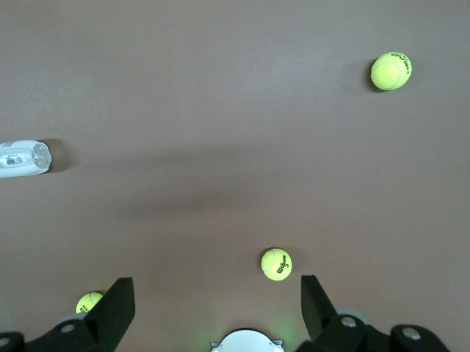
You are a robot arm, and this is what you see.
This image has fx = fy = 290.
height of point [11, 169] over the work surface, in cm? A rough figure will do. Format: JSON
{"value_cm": 8}
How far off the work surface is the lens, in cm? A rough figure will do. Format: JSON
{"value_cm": 59}
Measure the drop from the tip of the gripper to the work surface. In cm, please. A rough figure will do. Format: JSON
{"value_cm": 45}
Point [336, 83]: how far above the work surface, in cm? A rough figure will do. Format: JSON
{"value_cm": 0}
